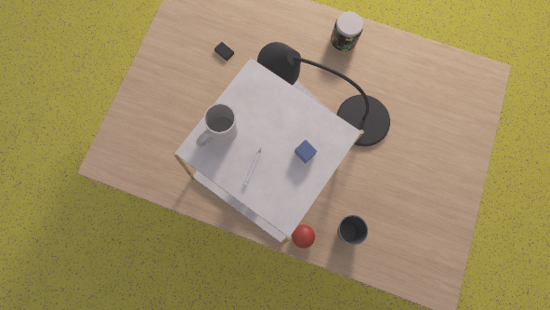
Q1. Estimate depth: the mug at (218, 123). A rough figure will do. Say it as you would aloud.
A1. One hundred one centimetres

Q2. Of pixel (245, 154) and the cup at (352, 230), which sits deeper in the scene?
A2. The cup at (352, 230)

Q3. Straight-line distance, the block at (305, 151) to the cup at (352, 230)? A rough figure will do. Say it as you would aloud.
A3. Thirty-nine centimetres

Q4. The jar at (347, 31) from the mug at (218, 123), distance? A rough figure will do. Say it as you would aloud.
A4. Fifty-three centimetres

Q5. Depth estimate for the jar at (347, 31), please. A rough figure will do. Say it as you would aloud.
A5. One hundred thirty centimetres

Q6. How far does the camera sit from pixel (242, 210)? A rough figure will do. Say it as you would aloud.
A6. One hundred twenty-six centimetres

